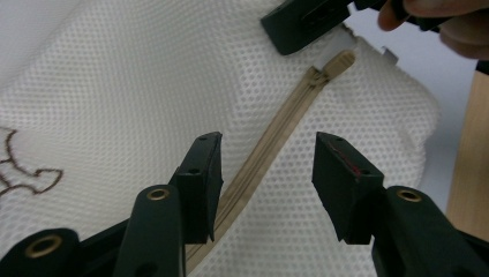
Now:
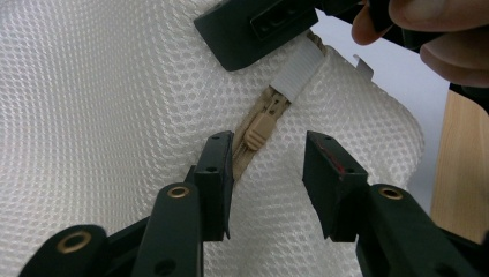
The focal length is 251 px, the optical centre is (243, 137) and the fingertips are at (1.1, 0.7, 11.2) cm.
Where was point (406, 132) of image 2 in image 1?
[424, 104]
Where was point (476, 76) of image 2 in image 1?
[485, 51]
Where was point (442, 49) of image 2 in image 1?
[455, 30]
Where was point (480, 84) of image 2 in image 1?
[487, 58]
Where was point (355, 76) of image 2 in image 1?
[382, 61]
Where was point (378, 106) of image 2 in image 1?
[401, 84]
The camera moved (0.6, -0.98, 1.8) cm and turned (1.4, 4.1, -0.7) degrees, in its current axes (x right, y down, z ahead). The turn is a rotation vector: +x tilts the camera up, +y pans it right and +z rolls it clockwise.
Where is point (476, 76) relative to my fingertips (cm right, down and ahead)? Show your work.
Same point in image 1: (485, 51)
Lens distortion: small, but the parallax is too slight for a reliable depth
Estimated depth ≈ 12.1 cm
Right of the camera ≈ 11.4 cm
Down from the camera ≈ -3.0 cm
From the fingertips = (right, down, depth) − fingertips = (11.4, -3.0, 12.1) − (1.1, 0.7, 11.2) = (10.3, -3.7, 0.9) cm
Would closing now pinch that exact spot? no
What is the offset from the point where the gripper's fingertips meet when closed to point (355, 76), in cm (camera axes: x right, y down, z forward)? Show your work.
Same point in image 1: (382, 61)
Lens distortion: small
Without the rotation = (382, 61) rotated by (-1.4, -4.1, 0.7) degrees = (359, 72)
Shift in x = 359 − 355 = 4 px, too small to triangulate
Estimated depth ≈ 13.4 cm
Right of the camera = (x − centre x) × depth / focal length = (355 − 243) × 13.4 / 251 = 6.0 cm
Down from the camera = (y − centre y) × depth / focal length = (76 − 137) × 13.4 / 251 = -3.3 cm
From the fingertips = (right, down, depth) − fingertips = (6.0, -3.3, 13.4) − (1.1, 0.7, 11.2) = (4.9, -4.0, 2.2) cm
Would closing now pinch that exact spot? no
